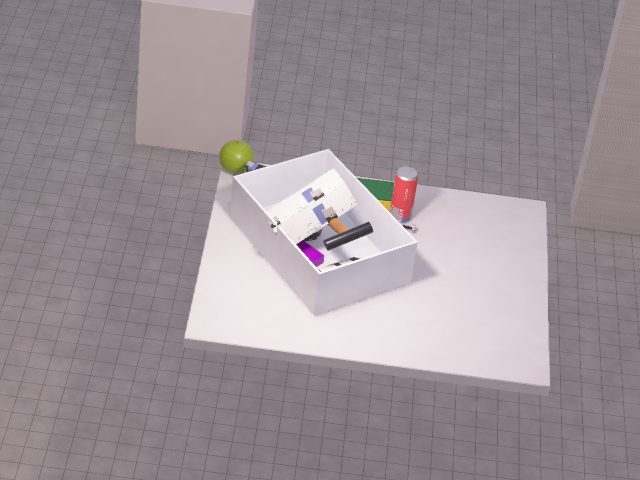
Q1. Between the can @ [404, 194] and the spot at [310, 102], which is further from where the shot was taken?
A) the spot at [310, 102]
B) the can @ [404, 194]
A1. A)

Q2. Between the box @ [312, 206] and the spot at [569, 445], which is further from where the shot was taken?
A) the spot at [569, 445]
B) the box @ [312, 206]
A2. A)

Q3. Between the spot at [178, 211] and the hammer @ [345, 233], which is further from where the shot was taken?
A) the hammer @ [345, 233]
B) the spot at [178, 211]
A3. B)

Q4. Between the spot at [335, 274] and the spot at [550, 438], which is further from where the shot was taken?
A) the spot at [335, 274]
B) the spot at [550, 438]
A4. B)

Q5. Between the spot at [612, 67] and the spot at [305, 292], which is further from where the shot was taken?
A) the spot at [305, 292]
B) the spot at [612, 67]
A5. B)

